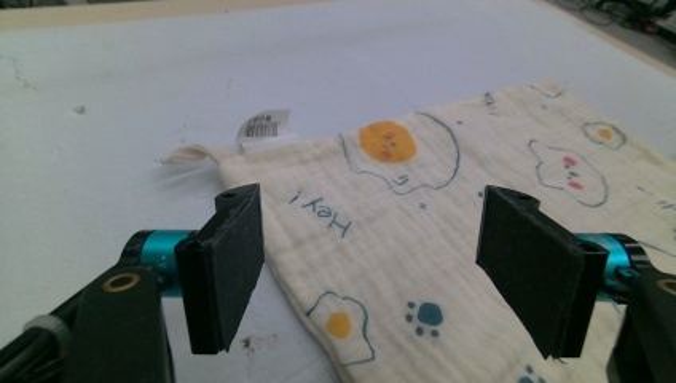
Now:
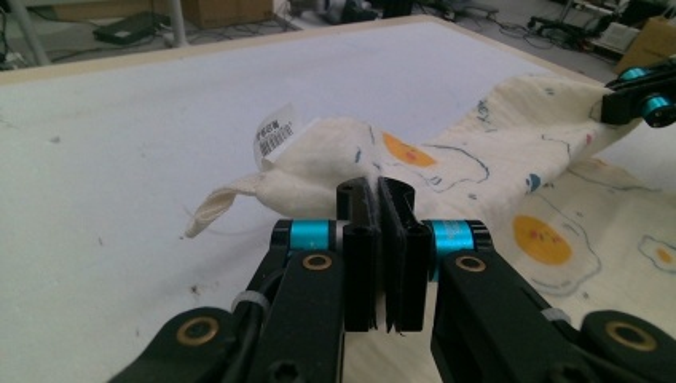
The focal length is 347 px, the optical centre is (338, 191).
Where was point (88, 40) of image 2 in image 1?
out of view
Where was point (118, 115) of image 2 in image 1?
[154, 82]
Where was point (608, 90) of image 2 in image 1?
moved
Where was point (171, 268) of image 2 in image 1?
hidden
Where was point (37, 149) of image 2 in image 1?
[58, 121]
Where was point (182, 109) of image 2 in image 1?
[228, 80]
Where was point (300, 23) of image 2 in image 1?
out of view
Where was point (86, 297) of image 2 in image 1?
hidden
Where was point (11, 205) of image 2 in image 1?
[26, 198]
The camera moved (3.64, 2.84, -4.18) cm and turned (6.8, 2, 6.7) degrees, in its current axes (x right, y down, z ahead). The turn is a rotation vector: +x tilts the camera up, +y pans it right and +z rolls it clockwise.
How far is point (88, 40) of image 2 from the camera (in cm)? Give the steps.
Match in image 1: out of view, so can't triangulate
Depth by eye: about 177.2 cm
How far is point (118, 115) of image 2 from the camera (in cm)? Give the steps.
Match in image 1: (154, 82)
Lens distortion: small
With the camera's turn undone = (154, 82) rotated by (-6.8, -2, -6.7) degrees = (134, 147)
Disparity in y = 147 - 115 = 32 px
Pixels from centre = 147 - 191 = -44 px
Depth = (focal length * move down - pixels from centre * move ahead) / disparity = (347 * 2.84 - (-44) * (-4.18)) / 32 = (985.48 - 183.92) / 32 = 801.56 / 32 = 25.0 cm
